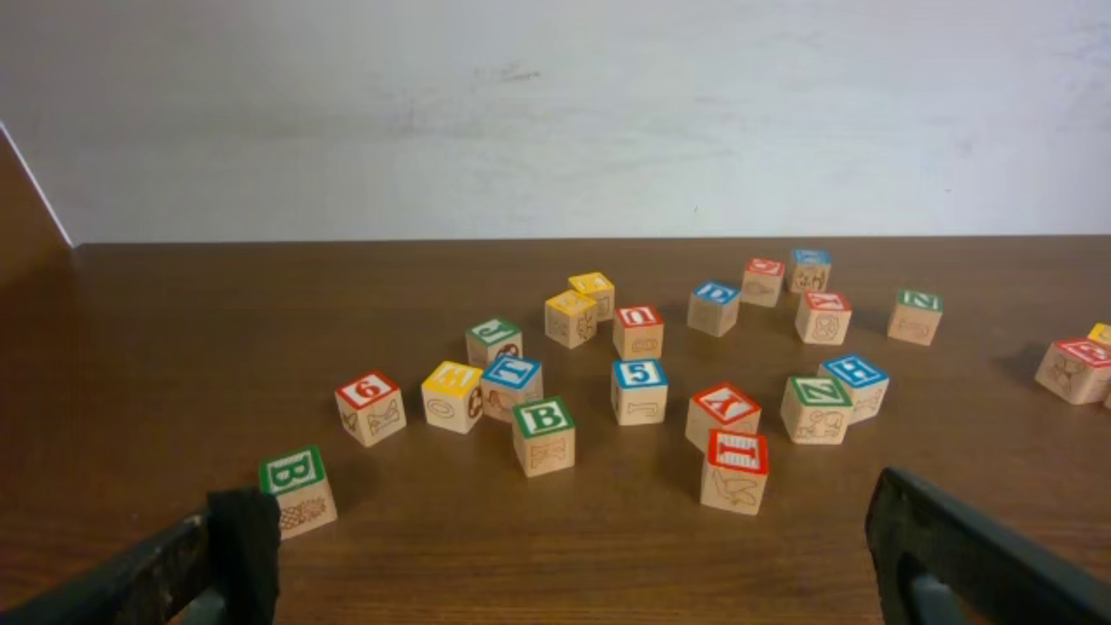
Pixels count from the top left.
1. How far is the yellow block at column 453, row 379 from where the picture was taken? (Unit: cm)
35.9 centimeters
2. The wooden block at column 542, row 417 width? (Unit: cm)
3.4 centimeters
